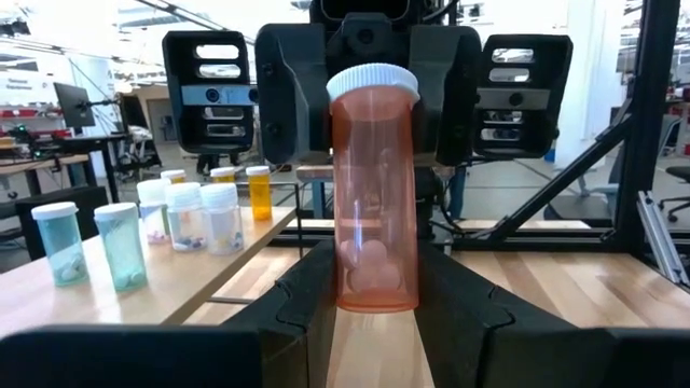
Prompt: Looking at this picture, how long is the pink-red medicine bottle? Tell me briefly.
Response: Maybe 6.8 centimeters.

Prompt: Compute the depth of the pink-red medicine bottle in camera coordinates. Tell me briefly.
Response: Close to 9.5 centimeters.

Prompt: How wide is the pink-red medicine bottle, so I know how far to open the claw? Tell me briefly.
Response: I'd say 2.2 centimeters.

